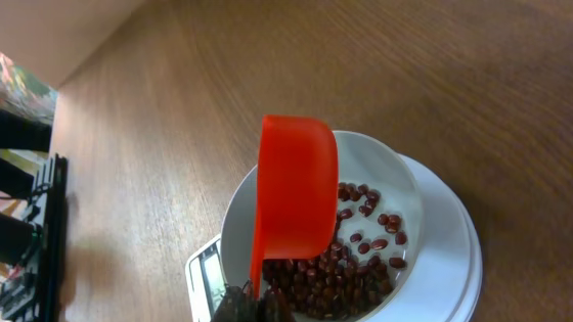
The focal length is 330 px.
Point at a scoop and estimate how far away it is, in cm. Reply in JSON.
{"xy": [297, 159], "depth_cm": 10.4}
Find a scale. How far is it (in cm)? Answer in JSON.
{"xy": [422, 321], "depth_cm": 17.7}
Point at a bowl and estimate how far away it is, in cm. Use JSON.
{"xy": [371, 167], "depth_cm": 20.5}
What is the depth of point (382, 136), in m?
0.28
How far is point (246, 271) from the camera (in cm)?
21.0
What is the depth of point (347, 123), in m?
0.31
